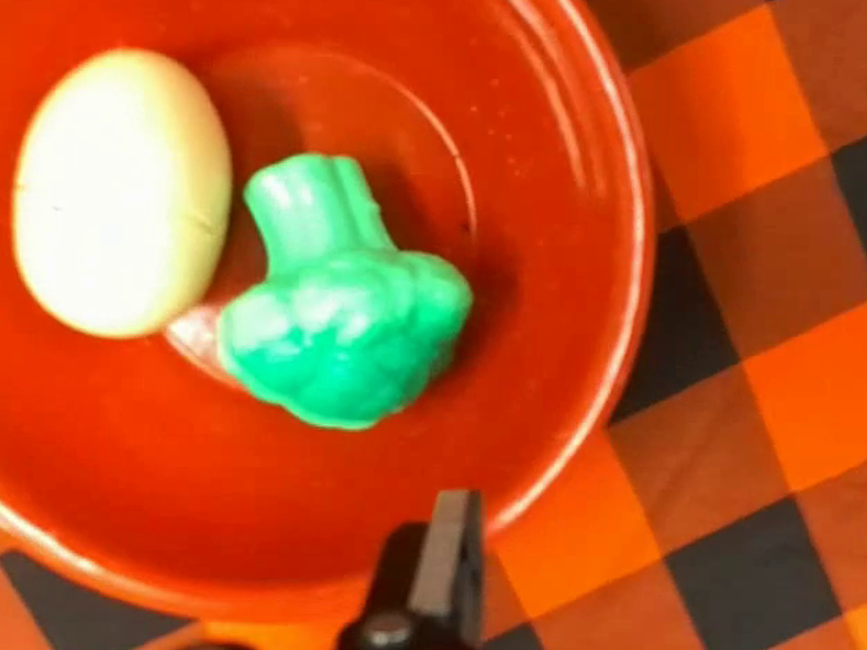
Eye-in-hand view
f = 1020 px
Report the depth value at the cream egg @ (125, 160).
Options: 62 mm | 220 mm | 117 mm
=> 220 mm
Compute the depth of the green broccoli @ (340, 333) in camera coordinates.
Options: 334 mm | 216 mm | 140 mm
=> 216 mm
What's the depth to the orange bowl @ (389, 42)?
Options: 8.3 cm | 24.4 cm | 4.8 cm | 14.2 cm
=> 24.4 cm
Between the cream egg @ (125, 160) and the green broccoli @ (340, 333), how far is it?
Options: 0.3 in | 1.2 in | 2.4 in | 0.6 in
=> 2.4 in
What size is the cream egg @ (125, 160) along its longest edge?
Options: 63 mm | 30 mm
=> 63 mm
